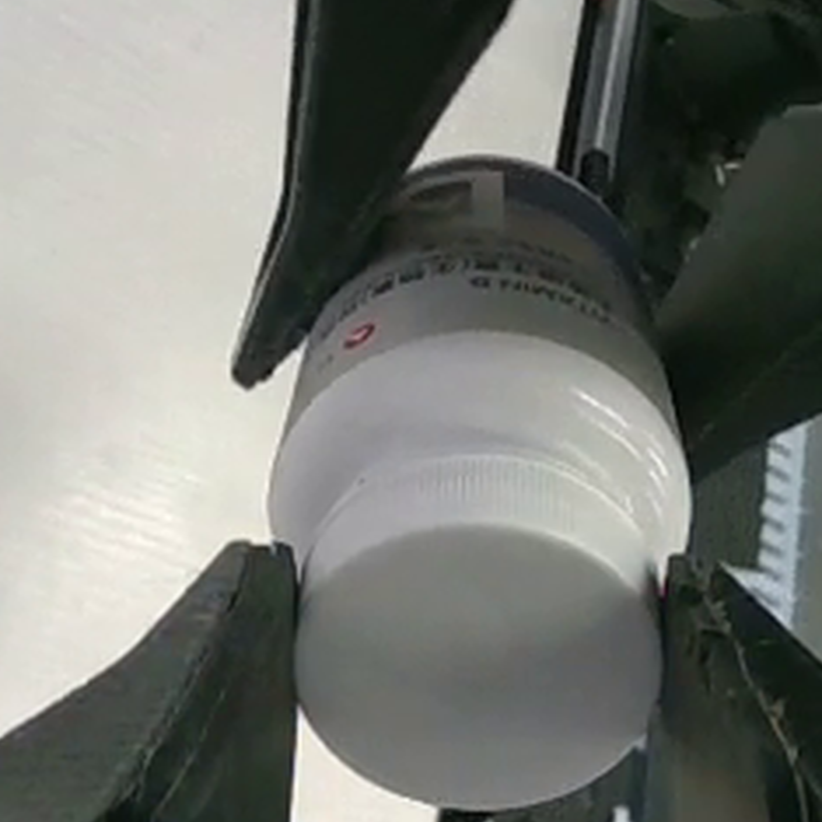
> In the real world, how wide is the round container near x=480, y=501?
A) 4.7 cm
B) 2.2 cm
A
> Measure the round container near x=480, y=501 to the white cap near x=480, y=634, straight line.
1.5 cm
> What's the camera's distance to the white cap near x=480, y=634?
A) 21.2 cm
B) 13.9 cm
B
